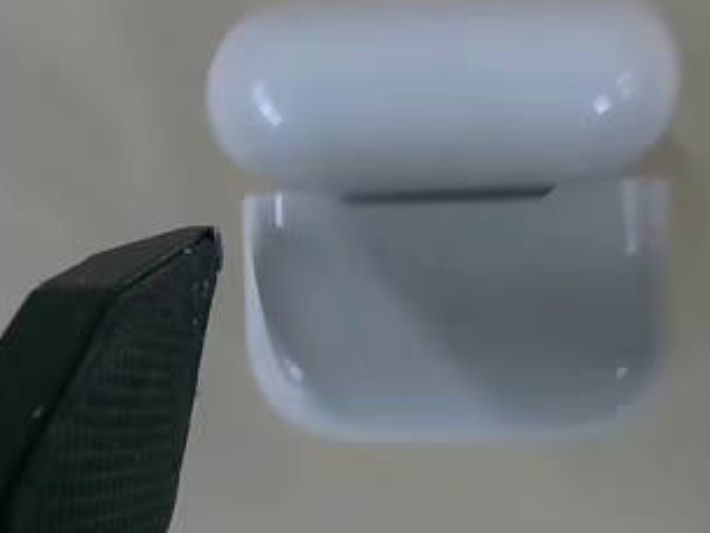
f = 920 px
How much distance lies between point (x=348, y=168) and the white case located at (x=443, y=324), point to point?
0.9in
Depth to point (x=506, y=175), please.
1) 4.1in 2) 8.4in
1
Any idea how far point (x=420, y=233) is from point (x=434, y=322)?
0.4in
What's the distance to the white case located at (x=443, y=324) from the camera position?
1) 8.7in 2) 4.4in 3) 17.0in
2
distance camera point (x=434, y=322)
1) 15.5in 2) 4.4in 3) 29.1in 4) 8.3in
2
